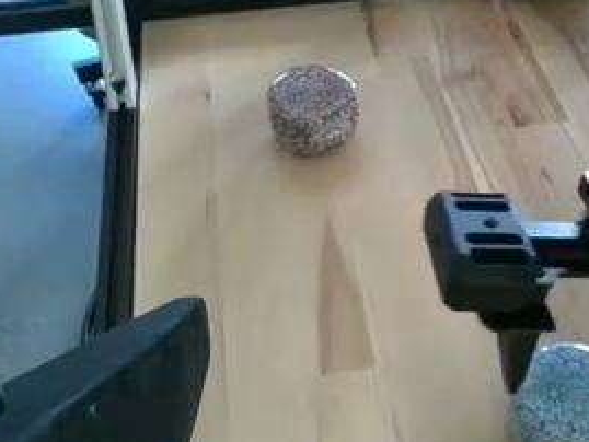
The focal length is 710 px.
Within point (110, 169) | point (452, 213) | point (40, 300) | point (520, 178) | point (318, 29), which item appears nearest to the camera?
point (452, 213)

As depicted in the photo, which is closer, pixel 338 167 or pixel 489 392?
pixel 489 392

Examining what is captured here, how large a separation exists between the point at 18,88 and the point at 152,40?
4.650 ft

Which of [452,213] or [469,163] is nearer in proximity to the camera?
[452,213]

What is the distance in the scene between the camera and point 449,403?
386mm

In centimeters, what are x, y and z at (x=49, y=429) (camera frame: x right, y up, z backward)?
(-2.2, -2.0, -7.2)

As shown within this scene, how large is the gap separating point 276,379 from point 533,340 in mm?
161

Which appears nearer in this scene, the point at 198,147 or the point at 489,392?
the point at 489,392

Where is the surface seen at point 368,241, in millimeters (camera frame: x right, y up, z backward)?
(50, -13, -461)

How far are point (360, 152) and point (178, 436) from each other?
1.397ft

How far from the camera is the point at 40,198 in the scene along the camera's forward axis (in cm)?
166.7

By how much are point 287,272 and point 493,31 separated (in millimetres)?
296

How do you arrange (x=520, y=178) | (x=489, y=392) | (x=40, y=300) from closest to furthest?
1. (x=489, y=392)
2. (x=520, y=178)
3. (x=40, y=300)

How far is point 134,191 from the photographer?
0.509 meters

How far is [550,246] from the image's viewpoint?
277mm

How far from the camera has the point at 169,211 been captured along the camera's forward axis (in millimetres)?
493

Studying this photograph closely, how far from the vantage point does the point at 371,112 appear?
1.761 feet

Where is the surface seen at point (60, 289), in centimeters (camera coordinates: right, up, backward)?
(-45.5, -13.6, -150.6)

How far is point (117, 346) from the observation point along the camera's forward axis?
8.9 cm

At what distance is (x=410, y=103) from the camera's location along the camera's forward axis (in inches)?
21.27

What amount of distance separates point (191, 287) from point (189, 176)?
94mm

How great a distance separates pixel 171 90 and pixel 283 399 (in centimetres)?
27.8

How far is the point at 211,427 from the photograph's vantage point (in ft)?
1.293
